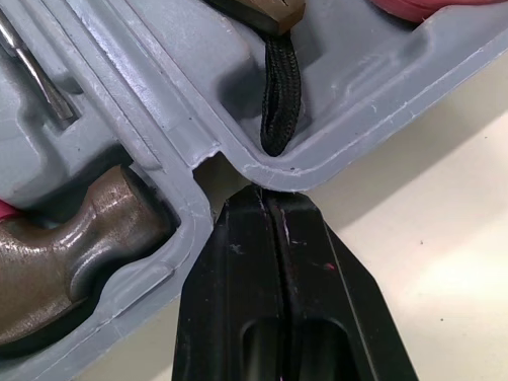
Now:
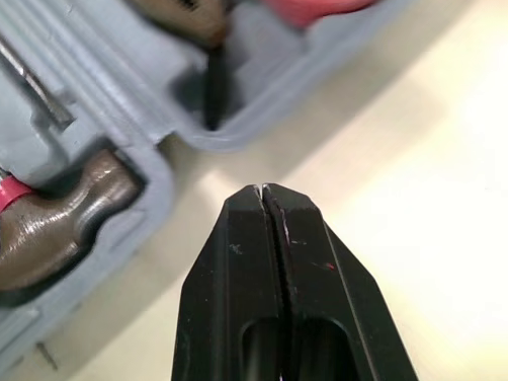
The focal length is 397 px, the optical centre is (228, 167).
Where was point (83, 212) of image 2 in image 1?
[81, 256]
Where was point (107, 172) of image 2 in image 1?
[116, 204]
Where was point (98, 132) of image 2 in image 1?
[111, 139]
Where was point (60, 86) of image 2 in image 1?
[62, 68]
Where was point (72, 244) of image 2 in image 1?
[63, 300]
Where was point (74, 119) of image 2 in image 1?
[79, 115]
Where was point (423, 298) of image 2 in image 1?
out of view
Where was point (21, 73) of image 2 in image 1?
[10, 44]
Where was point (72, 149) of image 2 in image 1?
[74, 157]
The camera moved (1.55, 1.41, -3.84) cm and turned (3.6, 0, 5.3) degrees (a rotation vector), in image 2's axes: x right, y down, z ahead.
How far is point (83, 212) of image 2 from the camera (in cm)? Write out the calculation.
Match in image 1: (81, 256)
Lens distortion: small
With the camera's turn undone = (81, 256) rotated by (-3.6, 0, -5.3) degrees = (89, 296)
Parallax in y = 296 - 212 = 84 px
Pixels from centre = 296 - 167 = 129 px
Depth = (focal length * move down - pixels from centre * move ahead) / parallax = (397 * 1.41 - 129 * (-3.84)) / 84 = (559.77 - (-495.36)) / 84 = 1055.13 / 84 = 12.6 cm
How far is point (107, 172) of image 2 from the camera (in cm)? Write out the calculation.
Match in image 1: (116, 204)
Lens distortion: small
With the camera's turn undone = (116, 204) rotated by (-3.6, 0, -5.3) degrees = (120, 240)
Parallax in y = 240 - 172 = 68 px
Pixels from centre = 240 - 167 = 73 px
Depth = (focal length * move down - pixels from centre * move ahead) / parallax = (397 * 1.41 - 73 * (-3.84)) / 68 = (559.77 - (-280.32)) / 68 = 840.09 / 68 = 12.4 cm
